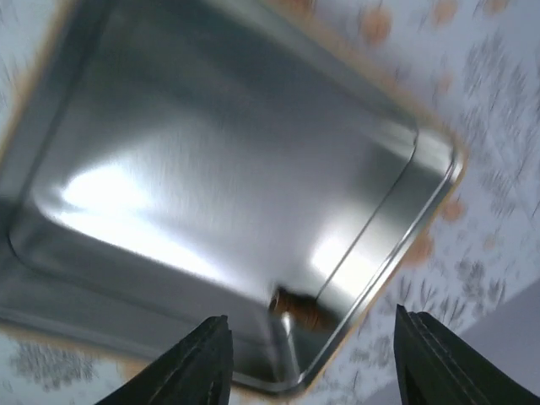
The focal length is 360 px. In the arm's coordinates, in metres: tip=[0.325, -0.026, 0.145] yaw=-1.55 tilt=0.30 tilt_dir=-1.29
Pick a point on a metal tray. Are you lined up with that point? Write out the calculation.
Metal tray: pixel (218, 176)
Spot straight below the gripper: (257, 185)
Offset right in the picture ≈ -0.022 m
Offset up in the picture ≈ 0.007 m
Picture right, in the arm's axes = (cos(yaw), sin(yaw)) = (cos(-1.55), sin(-1.55)) = (0.021, -1.000)
Picture up, in the arm's axes = (-sin(yaw), cos(yaw)) = (1.000, 0.021)
Move = offset right · picture right + offset up · picture up = -0.022 · (0.021, -1.000) + 0.007 · (1.000, 0.021) = (0.007, 0.022) m
Goal = tip + move = (0.325, -0.026) + (0.007, 0.022) = (0.332, -0.004) m
Distance to move = √(0.007² + 0.022²) = 0.023 m
Lined up (within 0.02 m)? 0.023 ≥ 0.02, so no
